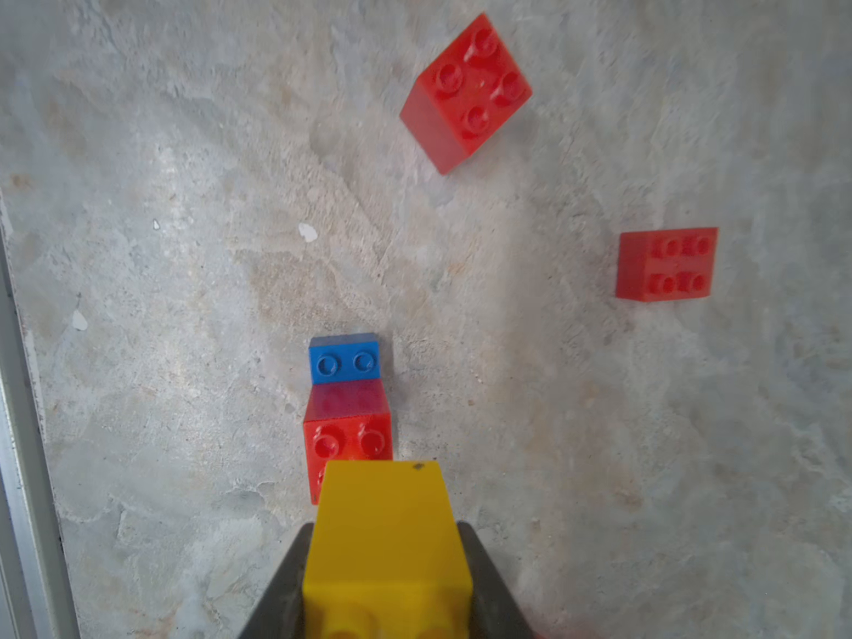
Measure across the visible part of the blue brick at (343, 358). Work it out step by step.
Actual size ≈ 3.1 cm
Edge pixels: (310, 361), (378, 355)
Apparent size = √((378 - 310)² + (361 - 355)²) = 68 px
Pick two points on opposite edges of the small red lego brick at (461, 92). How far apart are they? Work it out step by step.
Actual size ≈ 3.3 cm
Edge pixels: (432, 63), (497, 129)
Apparent size = √((497 - 432)² + (129 - 63)²) = 93 px
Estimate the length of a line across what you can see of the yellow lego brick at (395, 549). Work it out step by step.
Actual size ≈ 2.8 cm
Edge pixels: (310, 549), (462, 549)
Apparent size = 462 - 310 = 152 px
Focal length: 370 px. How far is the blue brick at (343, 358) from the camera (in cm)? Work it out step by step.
Distance = focal length · actual size / apparent size = 370 · 3.1 / 68 = 16.9 cm
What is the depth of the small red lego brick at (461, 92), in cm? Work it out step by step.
Distance = focal length · actual size / apparent size = 370 · 3.3 / 93 = 13.1 cm
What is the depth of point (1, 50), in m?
0.149
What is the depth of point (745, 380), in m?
0.221
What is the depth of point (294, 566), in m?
0.077
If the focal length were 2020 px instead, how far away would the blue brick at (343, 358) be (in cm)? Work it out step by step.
Distance = focal length · actual size / apparent size = 2020 · 3.1 / 68 = 92.1 cm
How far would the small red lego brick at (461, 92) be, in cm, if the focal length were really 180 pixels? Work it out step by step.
Distance = focal length · actual size / apparent size = 180 · 3.3 / 93 = 6.4 cm
